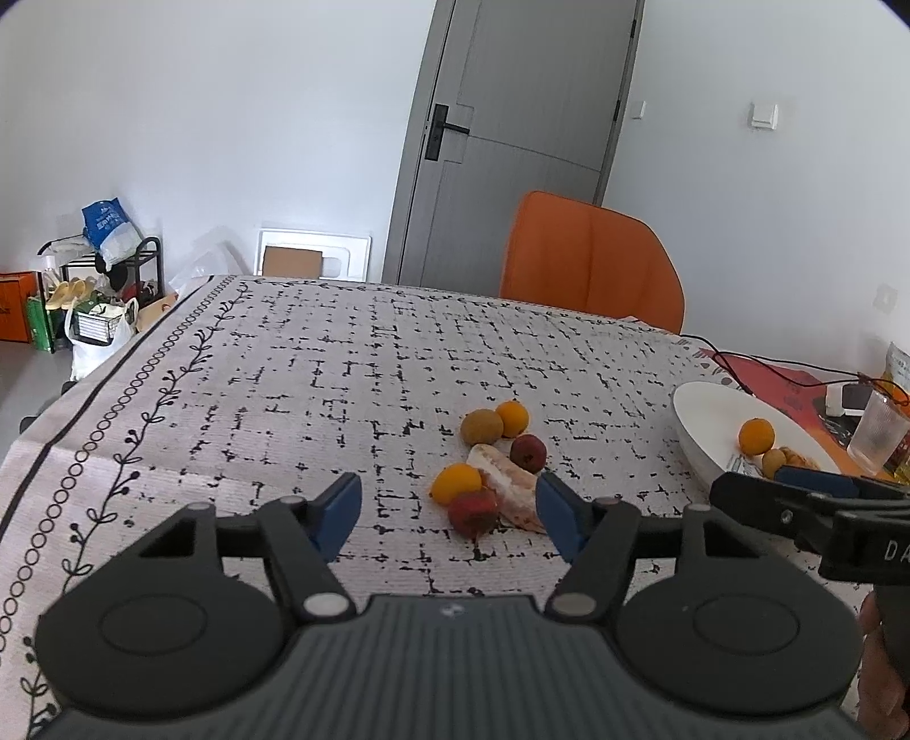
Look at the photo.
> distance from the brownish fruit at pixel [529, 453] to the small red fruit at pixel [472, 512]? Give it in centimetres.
7
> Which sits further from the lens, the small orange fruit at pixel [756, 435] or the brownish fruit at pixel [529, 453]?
small orange fruit
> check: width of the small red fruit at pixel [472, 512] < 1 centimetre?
No.
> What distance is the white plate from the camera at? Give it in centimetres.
35
